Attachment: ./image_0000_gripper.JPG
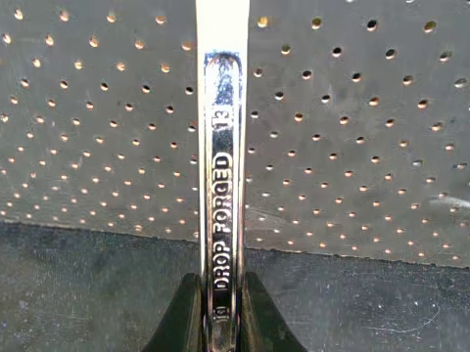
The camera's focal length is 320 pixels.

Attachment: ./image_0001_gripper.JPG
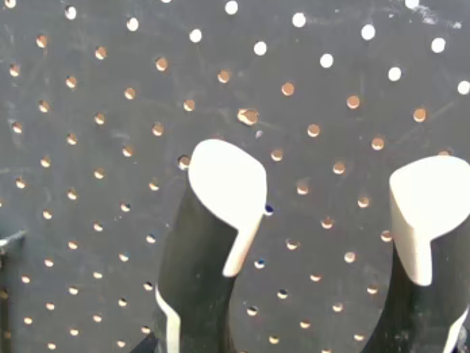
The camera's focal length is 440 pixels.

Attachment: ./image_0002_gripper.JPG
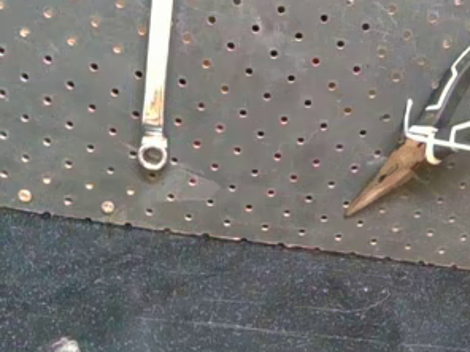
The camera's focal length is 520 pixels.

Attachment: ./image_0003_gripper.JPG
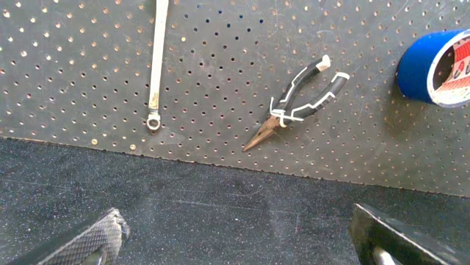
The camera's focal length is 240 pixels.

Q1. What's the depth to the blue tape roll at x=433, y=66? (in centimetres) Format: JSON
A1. {"estimate_cm": 27.8}

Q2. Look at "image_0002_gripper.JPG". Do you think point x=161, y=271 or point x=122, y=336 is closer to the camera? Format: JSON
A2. {"estimate": "point x=122, y=336"}

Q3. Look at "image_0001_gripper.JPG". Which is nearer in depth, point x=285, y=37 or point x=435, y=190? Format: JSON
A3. {"estimate": "point x=435, y=190"}

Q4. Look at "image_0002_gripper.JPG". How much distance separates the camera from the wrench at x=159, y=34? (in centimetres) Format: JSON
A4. {"estimate_cm": 30.4}

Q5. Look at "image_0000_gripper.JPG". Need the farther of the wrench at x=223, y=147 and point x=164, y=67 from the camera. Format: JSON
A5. {"estimate": "point x=164, y=67"}

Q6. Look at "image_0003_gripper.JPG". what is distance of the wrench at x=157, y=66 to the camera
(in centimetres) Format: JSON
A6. {"estimate_cm": 29.2}

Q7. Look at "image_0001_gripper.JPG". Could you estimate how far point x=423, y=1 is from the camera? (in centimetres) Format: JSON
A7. {"estimate_cm": 15.5}

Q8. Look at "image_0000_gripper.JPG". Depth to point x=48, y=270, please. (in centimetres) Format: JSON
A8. {"estimate_cm": 25.2}

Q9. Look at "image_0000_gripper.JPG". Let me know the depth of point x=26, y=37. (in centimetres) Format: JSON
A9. {"estimate_cm": 16.7}

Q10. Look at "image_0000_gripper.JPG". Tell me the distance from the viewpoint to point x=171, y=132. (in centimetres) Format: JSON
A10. {"estimate_cm": 20.2}

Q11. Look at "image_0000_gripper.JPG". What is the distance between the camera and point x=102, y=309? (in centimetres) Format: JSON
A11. {"estimate_cm": 23.5}

